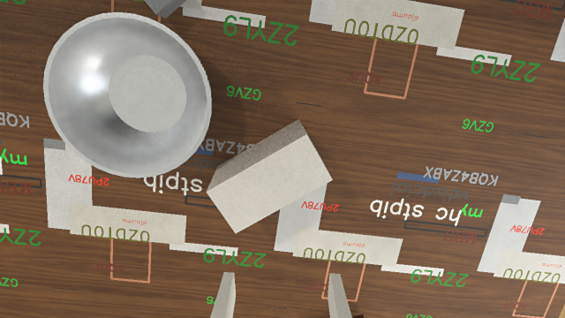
In gripper-forward terms, how far away is the spot at pixel (x=290, y=218) from the tips?

That'd be 14.5 cm.

Quick one: lateral offset from the jaws to the block at (x=267, y=177)?

Looks like 1.0 cm to the left.

Could you work out the full three-part move from my fingertips to the bowl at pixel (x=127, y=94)?

12.1 cm to the left, 3.4 cm up and 15.5 cm forward in the gripper frame.

